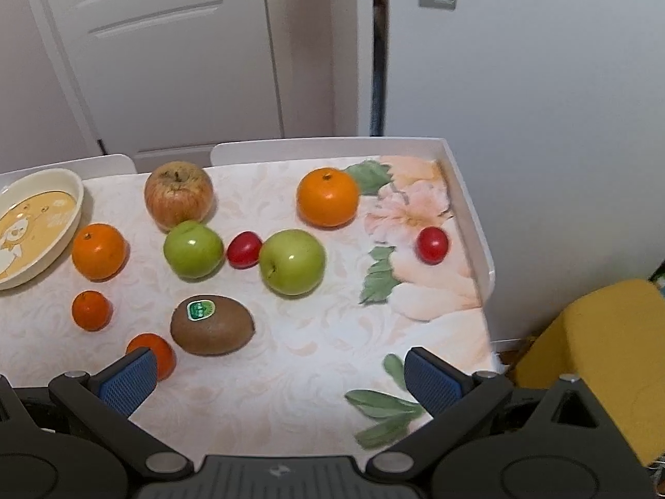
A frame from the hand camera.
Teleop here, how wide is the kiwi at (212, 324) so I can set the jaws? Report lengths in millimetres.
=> 67 millimetres.
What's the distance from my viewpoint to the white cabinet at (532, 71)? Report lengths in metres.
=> 0.382 metres.
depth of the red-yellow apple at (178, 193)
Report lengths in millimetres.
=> 355 millimetres.
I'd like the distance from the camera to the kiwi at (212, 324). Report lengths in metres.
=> 0.285 metres.
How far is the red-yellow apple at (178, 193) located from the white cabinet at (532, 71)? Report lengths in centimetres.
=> 46.7 centimetres.
